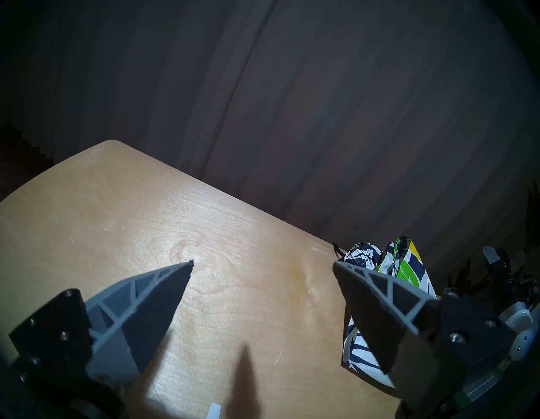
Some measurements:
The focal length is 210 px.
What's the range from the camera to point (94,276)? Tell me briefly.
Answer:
19.9 cm.
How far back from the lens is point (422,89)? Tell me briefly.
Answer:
Roughly 69.6 cm.
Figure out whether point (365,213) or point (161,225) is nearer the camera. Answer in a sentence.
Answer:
It's point (161,225).
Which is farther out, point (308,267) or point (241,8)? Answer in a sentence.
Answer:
That would be point (241,8).
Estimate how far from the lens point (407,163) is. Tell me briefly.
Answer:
Around 85.9 cm.
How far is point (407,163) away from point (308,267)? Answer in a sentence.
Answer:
That's roughly 79.1 cm.
